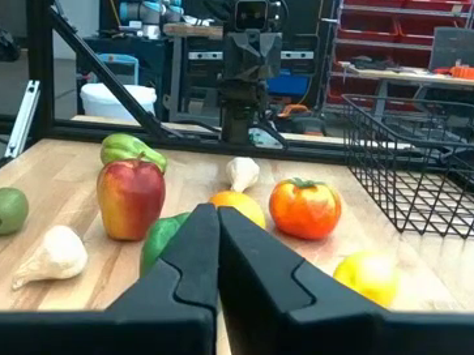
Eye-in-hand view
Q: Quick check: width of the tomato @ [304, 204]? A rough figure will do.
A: A grasp on the tomato @ [304, 204] requires a jaw opening of about 8 cm.
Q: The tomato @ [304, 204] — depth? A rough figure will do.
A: The range from the camera to the tomato @ [304, 204] is 47 cm.
